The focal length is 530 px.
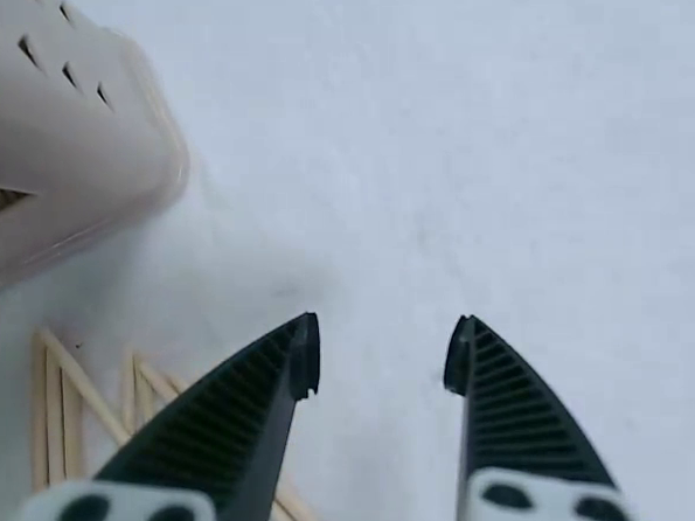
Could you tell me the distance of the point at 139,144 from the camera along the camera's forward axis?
6.54 inches

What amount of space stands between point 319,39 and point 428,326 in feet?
0.366

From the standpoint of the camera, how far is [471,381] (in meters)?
0.107

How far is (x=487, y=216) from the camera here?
7.39 inches

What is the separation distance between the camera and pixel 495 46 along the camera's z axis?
188 millimetres

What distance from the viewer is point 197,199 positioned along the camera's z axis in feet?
0.644

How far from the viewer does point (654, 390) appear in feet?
0.599

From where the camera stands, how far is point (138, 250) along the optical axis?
0.198 meters

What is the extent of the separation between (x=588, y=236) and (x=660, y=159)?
0.036m

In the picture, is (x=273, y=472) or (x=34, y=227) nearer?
(x=273, y=472)

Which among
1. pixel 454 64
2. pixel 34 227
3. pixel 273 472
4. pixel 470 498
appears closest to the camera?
pixel 470 498

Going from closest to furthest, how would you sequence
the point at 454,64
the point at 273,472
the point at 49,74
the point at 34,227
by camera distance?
the point at 273,472 → the point at 49,74 → the point at 34,227 → the point at 454,64

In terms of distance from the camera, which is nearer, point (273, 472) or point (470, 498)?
point (470, 498)

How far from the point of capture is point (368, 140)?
191 millimetres

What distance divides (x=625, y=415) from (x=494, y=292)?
6.2 centimetres

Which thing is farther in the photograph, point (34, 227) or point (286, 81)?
point (286, 81)

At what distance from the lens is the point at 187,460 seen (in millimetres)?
86

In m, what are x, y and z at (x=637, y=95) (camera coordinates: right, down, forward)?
(0.101, -0.058, 0.184)

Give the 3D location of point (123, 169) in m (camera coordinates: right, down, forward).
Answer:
(-0.068, -0.027, 0.161)

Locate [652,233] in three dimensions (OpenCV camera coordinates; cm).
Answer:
(10.6, -1.0, 18.3)

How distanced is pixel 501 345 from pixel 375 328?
7.7 cm

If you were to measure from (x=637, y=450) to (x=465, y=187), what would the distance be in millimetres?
110

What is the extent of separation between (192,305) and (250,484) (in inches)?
4.65
